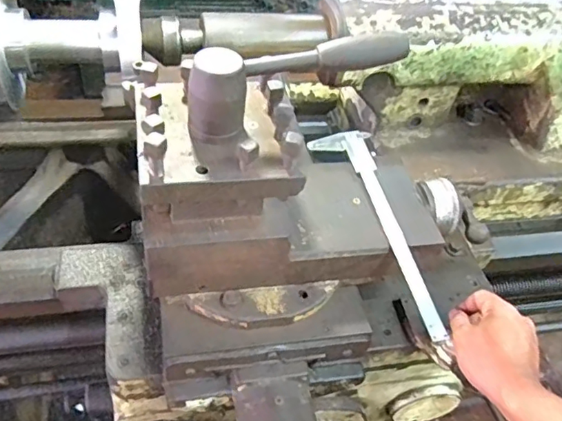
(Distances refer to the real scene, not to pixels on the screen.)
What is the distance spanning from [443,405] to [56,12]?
6.262 feet

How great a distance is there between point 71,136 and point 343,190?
0.527m

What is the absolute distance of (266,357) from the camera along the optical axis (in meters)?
0.559

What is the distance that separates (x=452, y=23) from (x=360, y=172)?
0.244m

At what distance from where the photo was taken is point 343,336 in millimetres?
573

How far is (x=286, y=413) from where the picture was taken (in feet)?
1.772

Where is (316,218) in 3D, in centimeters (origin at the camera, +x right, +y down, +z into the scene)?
(3.9, 0.9, 58.3)

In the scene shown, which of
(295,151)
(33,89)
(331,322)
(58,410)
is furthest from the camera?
(33,89)

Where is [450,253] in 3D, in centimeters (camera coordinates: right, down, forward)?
(22.7, 5.8, 72.7)

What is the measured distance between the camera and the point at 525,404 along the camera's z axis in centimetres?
49.0

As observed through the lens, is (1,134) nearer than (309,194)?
No

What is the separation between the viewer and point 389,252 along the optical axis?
0.565m

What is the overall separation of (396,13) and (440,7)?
6.8 centimetres

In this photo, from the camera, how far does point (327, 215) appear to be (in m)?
0.587

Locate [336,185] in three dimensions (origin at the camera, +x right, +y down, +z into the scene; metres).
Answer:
(0.063, -0.029, 0.617)

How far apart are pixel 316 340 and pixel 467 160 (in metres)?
0.405

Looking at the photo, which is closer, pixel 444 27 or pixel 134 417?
pixel 134 417

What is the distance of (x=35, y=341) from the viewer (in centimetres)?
75.2

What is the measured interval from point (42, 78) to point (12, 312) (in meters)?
1.982

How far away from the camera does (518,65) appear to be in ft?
2.476

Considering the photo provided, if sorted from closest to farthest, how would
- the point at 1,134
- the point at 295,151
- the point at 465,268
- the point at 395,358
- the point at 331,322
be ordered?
the point at 295,151, the point at 331,322, the point at 395,358, the point at 465,268, the point at 1,134

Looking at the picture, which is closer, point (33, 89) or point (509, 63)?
point (509, 63)

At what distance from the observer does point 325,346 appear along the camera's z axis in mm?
572
